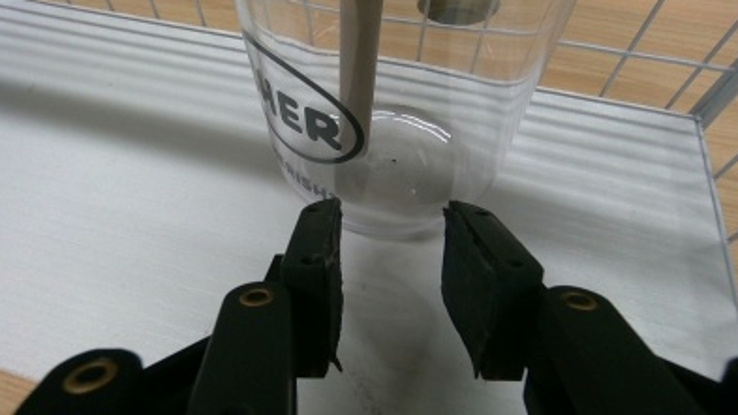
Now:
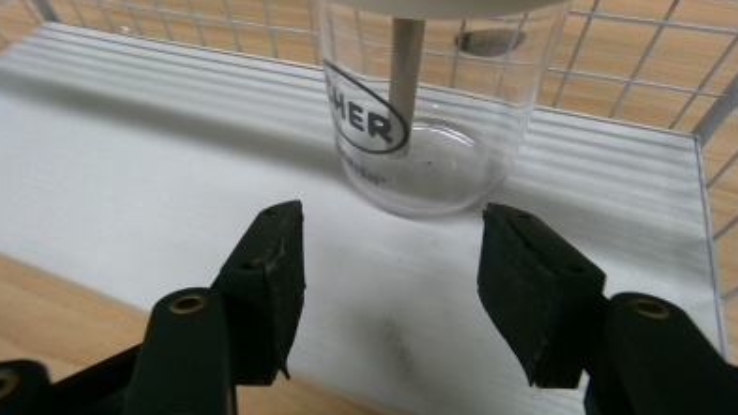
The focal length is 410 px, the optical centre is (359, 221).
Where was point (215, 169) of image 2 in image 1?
[123, 172]
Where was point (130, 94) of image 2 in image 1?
[13, 74]
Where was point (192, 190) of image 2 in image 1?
[93, 201]
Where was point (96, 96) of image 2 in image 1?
out of view
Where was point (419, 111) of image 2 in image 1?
[382, 93]
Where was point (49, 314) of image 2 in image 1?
out of view
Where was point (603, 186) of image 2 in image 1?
[600, 180]
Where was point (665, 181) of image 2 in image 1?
[668, 171]
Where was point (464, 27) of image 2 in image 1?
out of view
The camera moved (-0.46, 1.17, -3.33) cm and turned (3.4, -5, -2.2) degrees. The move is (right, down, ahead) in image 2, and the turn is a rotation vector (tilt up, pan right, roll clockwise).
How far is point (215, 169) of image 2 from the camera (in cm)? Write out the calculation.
Match in image 1: (123, 172)
Lens distortion: small
Corrected for the turn = (123, 172) rotated by (-3.4, 5, 2.2) degrees = (171, 190)
Disparity in x = 171 - 215 = -44 px
Pixels from centre = 171 - 359 = -188 px
Depth = (focal length * move right - pixels from centre * move ahead) / disparity = (410 * (-0.46) - (-188) * (-3.33)) / (-44) = (-188.6 - 626.04) / (-44) = -814.64 / (-44) = 18.5 cm
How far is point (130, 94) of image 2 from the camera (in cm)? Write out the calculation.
Match in image 1: (13, 74)
Lens distortion: small
Corrected for the turn = (13, 74) rotated by (-3.4, 5, 2.2) degrees = (81, 98)
Disparity in x = 81 - 130 = -49 px
Pixels from centre = 81 - 359 = -278 px
Depth = (focal length * move right - pixels from centre * move ahead) / disparity = (410 * (-0.46) - (-278) * (-3.33)) / (-49) = (-188.6 - 925.74) / (-49) = -1114.34 / (-49) = 22.7 cm
